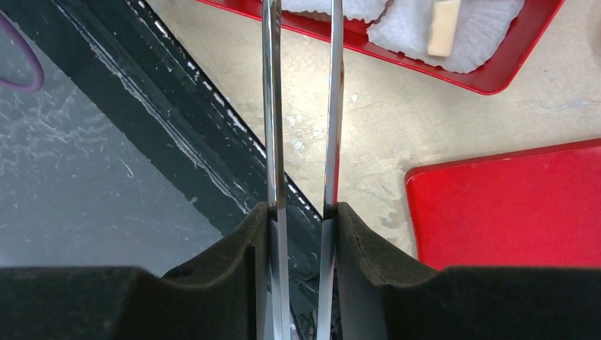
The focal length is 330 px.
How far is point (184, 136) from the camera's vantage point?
0.32 meters

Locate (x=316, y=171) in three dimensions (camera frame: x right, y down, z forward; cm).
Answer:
(1.6, 0.1, 31.9)

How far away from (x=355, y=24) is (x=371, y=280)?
212 millimetres

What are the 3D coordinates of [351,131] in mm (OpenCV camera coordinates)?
(45, -33, 289)

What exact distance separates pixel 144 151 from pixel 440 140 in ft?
0.92

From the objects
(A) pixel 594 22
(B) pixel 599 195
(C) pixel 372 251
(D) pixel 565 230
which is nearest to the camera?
(C) pixel 372 251

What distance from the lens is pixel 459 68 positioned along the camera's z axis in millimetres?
228

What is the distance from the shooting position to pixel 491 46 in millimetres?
218

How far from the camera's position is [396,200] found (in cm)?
31.9

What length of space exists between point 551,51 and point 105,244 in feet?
1.67

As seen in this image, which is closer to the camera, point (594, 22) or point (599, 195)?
point (594, 22)

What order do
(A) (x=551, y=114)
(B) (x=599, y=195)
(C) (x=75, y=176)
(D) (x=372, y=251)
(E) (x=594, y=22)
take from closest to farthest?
(D) (x=372, y=251) < (E) (x=594, y=22) < (A) (x=551, y=114) < (B) (x=599, y=195) < (C) (x=75, y=176)

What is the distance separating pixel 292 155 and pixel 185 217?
154 millimetres

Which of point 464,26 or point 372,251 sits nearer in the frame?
point 372,251

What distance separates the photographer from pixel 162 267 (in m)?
0.44

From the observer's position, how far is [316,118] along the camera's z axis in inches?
11.37

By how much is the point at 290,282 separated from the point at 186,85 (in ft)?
0.83

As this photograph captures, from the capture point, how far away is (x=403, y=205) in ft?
1.05

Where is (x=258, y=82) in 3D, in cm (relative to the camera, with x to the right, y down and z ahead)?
(-3.5, -7.4, 28.1)

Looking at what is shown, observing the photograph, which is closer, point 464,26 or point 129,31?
point 464,26

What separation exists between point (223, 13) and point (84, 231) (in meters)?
0.34

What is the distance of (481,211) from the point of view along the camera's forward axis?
0.30m

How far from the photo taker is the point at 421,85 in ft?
0.84
